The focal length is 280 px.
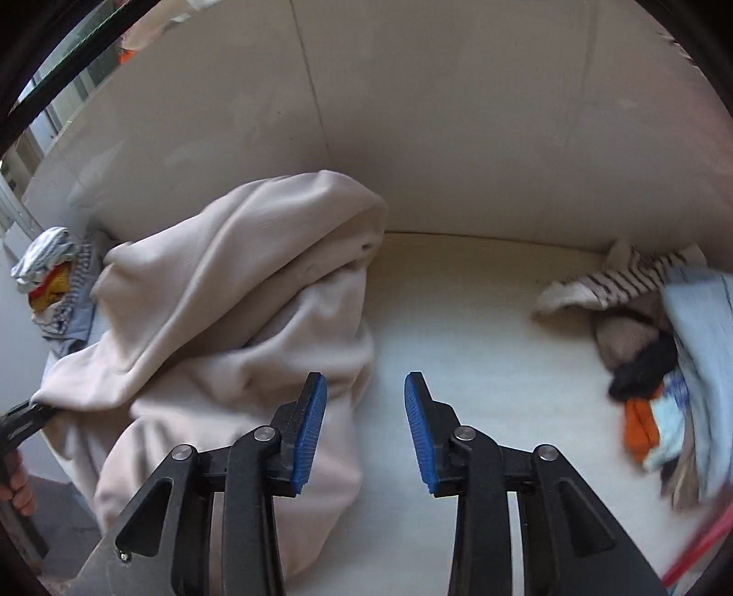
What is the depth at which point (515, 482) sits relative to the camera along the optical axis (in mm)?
59

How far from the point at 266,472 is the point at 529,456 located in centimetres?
7.5

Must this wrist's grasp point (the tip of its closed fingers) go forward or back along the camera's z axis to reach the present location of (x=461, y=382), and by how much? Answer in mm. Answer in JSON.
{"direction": "forward", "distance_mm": 54}

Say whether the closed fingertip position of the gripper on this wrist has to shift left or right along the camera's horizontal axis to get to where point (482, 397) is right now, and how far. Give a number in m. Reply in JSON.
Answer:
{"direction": "right", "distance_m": 0.079}

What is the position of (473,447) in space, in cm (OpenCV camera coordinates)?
(3.0, 3.9, 6.7)

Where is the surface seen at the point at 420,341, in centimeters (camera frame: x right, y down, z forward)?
(3.9, 2.6, 19.8)

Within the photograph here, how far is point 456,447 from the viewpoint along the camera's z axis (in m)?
0.07

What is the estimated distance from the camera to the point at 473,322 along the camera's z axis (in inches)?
7.92

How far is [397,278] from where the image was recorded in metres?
0.22

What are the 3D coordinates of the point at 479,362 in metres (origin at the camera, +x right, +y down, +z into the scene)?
(0.081, 0.041, 0.187)

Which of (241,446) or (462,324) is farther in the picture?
(462,324)

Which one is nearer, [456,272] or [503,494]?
[503,494]

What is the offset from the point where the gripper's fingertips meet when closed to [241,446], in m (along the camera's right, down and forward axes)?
(-0.036, 0.003, -0.062)

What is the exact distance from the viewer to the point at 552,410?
160mm

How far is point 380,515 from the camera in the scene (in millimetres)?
144

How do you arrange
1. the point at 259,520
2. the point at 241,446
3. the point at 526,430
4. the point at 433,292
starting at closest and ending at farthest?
the point at 259,520, the point at 241,446, the point at 526,430, the point at 433,292

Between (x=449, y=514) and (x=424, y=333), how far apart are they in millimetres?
132

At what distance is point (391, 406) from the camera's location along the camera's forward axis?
179mm

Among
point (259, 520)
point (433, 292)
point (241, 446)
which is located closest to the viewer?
point (259, 520)

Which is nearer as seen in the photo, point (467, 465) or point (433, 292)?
point (467, 465)

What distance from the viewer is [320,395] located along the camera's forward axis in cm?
10.1

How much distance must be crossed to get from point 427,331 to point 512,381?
7.4cm

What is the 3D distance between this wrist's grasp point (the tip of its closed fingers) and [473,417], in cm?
9.2

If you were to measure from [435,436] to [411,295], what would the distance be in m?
0.15

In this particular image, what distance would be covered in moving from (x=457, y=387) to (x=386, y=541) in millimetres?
119

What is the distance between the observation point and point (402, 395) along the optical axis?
0.18 meters
